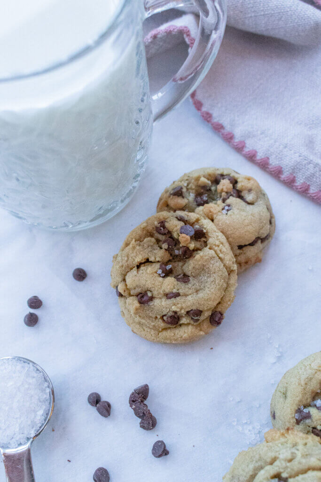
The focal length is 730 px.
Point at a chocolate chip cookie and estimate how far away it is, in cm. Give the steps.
Location: (175, 277)
Opposite edges: (160, 341), (188, 212)
Apparent size = √((188 - 160)² + (341 - 212)²) = 132 px
Physical size ≈ 5.7 cm
Distance = focal length × physical size / apparent size = 730 × 5.7 / 132 = 31.5 cm
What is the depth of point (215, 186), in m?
0.339
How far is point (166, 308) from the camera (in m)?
0.308
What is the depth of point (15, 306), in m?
0.335
